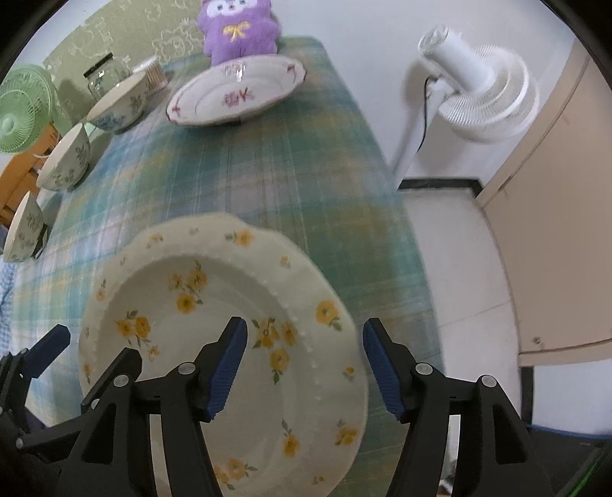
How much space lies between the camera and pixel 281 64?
0.755 feet

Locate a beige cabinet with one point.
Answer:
(555, 229)

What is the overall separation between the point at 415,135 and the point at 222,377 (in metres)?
0.626

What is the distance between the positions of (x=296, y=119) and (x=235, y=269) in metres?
0.183

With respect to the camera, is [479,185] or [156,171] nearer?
[156,171]

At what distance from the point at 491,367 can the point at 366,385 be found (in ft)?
3.515

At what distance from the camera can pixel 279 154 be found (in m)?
0.201

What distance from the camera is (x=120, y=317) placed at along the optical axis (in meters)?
0.128

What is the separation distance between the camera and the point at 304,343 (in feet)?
0.362

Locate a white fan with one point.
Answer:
(477, 92)

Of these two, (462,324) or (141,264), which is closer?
(141,264)

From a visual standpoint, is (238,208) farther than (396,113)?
No

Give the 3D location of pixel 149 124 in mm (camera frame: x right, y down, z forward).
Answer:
(-232, -206, 253)

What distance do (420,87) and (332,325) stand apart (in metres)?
0.718

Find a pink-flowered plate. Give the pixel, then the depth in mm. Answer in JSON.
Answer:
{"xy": [237, 90], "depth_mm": 245}

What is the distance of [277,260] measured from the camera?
124 millimetres

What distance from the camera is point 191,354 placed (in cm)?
13.6

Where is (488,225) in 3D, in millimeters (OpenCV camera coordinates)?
(938, -184, 923)

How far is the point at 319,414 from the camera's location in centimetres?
9.8

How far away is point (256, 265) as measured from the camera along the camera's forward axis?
12.4 cm
